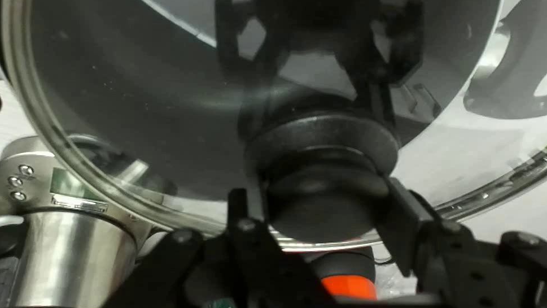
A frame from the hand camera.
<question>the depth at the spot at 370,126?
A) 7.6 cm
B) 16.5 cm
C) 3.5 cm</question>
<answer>B</answer>
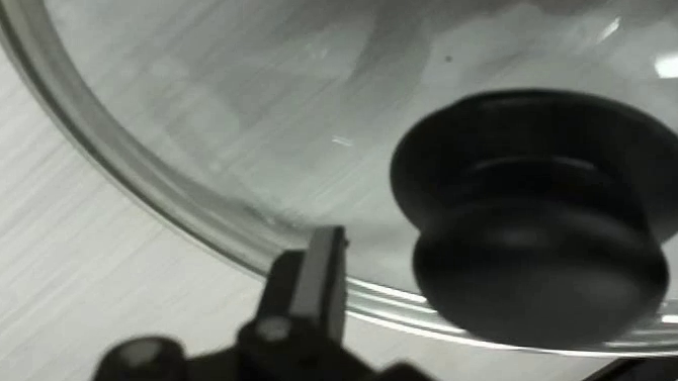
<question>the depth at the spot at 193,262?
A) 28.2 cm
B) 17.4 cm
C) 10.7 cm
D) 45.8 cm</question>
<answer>A</answer>
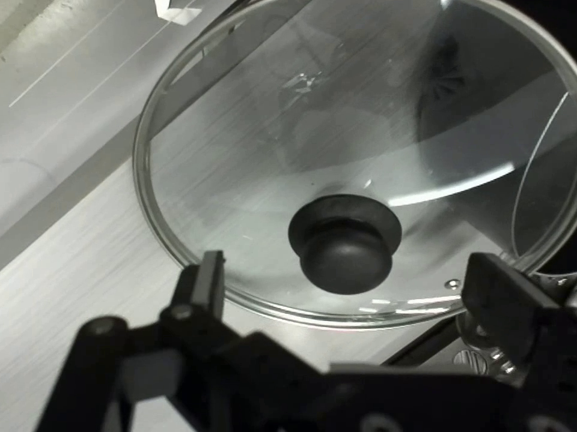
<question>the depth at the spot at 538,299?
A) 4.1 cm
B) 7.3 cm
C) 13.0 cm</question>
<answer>C</answer>
